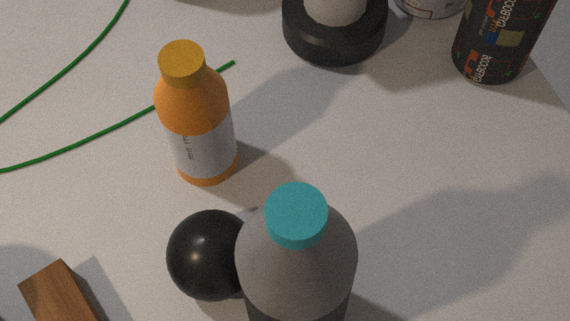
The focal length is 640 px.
From the camera, how far is the bottle at <195, 114>?
1. 27.8 cm
2. 99.8 cm
3. 42.6 cm
4. 65.2 cm
3. 42.6 cm
distance from camera to the ball at <205, 255>?
1. 41.8 cm
2. 58.7 cm
1. 41.8 cm
I want to know how far the bottle at <195, 114> is from pixel <53, 273>.
1. 15.4 cm
2. 38.0 cm
3. 59.6 cm
4. 24.2 cm
1. 15.4 cm
Estimate depth: pixel <53, 273>.
1. 28.0 cm
2. 45.1 cm
2. 45.1 cm
